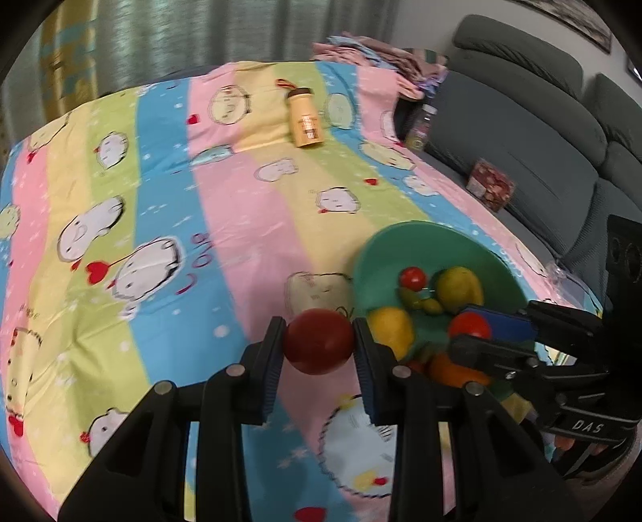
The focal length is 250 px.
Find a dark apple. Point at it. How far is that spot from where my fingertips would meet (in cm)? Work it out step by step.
Where the fingertips would meet: pixel (321, 327), depth ~ 13.1 cm
Dark apple: pixel (319, 341), depth ~ 9.9 cm
Ahead = object depth - fingertip depth = 9.9 - 13.1 = -3.2 cm
Right of the fingertips ~ -0.1 cm
Down from the fingertips ~ -0.2 cm
Total distance = sqrt(ahead**2 + right**2 + down**2) = sqrt((-3.2)**2 + (-0.1)**2 + (-0.2)**2) = 3.2 cm
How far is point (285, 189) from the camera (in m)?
0.383
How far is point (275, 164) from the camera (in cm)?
44.0
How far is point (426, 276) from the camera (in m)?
0.291
